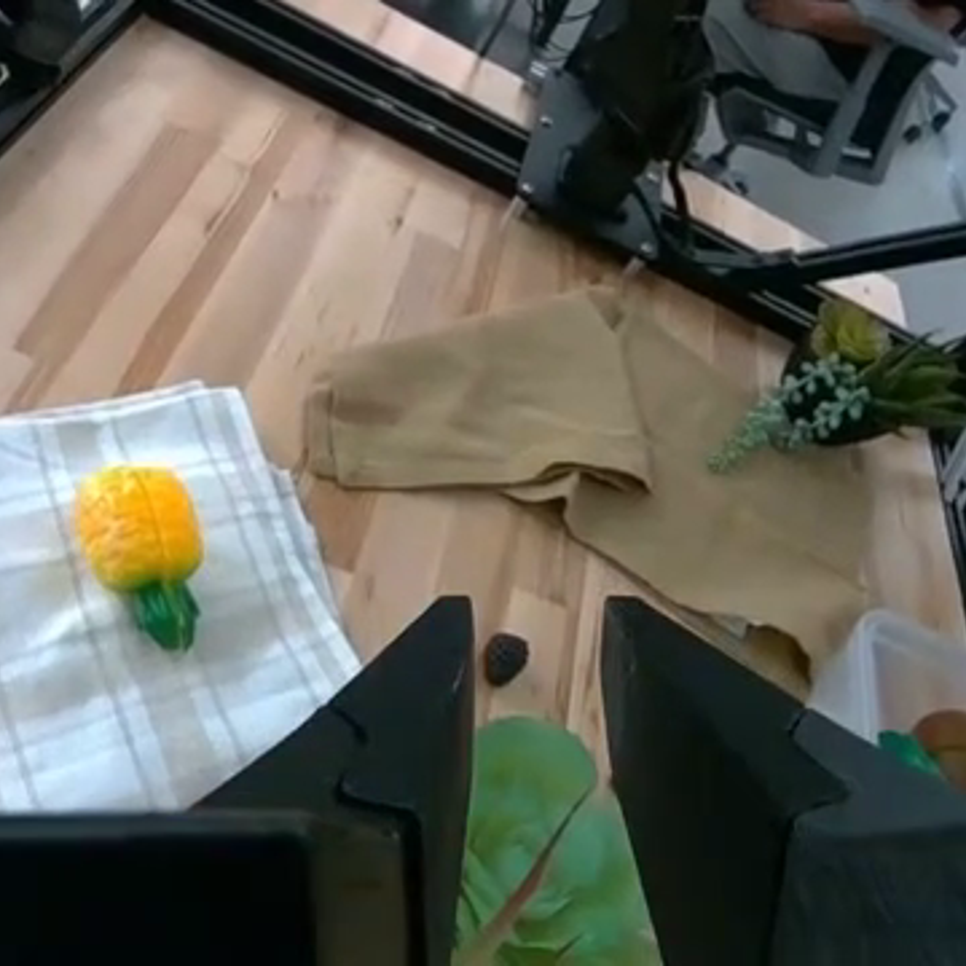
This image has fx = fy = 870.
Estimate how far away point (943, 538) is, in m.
0.691
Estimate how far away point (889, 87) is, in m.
1.792
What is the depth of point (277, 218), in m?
0.578
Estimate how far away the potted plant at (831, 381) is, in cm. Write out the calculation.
Physical size ≈ 10.3 cm
Edge pixels: (819, 311), (843, 443)
Size in the image = √((843 − 819)² + (443 − 311)²) = 134 px
Depth = focal length × physical size / size in the image = 870 × 10.3 / 134 = 66.9 cm
